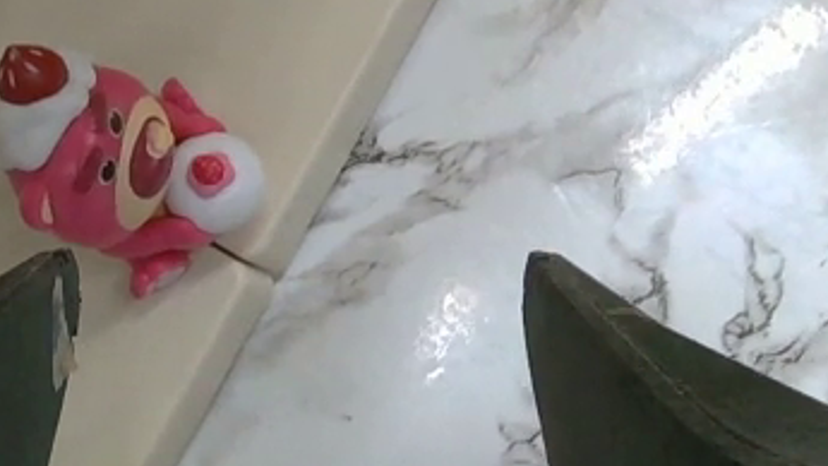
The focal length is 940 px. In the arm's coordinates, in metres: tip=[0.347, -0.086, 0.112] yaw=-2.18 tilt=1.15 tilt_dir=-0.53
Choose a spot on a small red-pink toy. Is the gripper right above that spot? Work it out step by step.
Small red-pink toy: pixel (121, 169)
Going straight down, the gripper lands at: (386, 329)
Offset right in the image ≈ -0.041 m
Offset up in the image ≈ 0.025 m
Image right, in the arm's axes = (cos(yaw), sin(yaw)) = (cos(-2.18), sin(-2.18)) = (-0.572, -0.820)
Image up, in the arm's axes = (-sin(yaw), cos(yaw)) = (0.820, -0.572)
Move = offset right × image right + offset up × image up = -0.041 × (-0.572, -0.820) + 0.025 × (0.820, -0.572) = (0.044, 0.019) m
Target = tip + move = (0.347, -0.086) + (0.044, 0.019) = (0.391, -0.067) m
Distance to move = √(0.044² + 0.019²) = 0.048 m
Lined up (within 0.02 m)? 0.048 ≥ 0.02, so no
